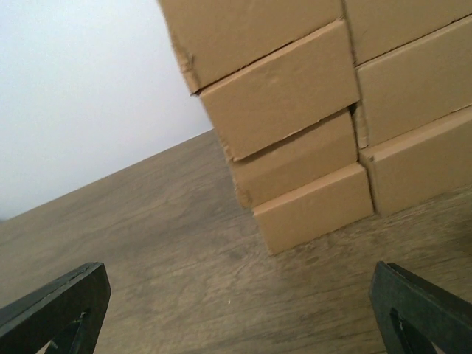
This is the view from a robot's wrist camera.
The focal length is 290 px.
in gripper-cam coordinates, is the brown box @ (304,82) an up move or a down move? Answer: Up
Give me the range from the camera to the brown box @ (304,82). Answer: 0.172 meters
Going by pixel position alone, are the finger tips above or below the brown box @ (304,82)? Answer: Below
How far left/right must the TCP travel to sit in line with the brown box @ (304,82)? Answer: Right by 0.039 meters
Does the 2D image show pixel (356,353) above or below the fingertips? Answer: Below
